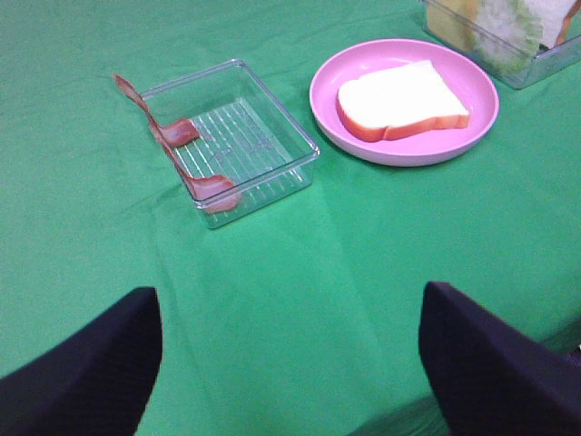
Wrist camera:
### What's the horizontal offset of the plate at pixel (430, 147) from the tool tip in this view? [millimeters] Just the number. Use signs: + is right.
161

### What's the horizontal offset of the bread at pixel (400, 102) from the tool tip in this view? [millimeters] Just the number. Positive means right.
133

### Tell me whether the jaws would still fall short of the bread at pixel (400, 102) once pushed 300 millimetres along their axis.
yes

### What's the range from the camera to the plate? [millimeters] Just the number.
493

